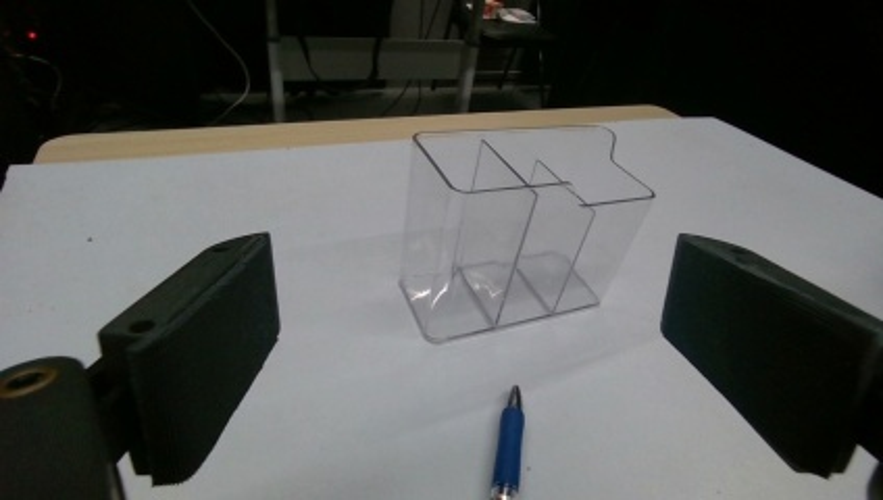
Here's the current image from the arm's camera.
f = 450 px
* **the organizer at pixel 527,207 width, estimated:** 13.4 centimeters.
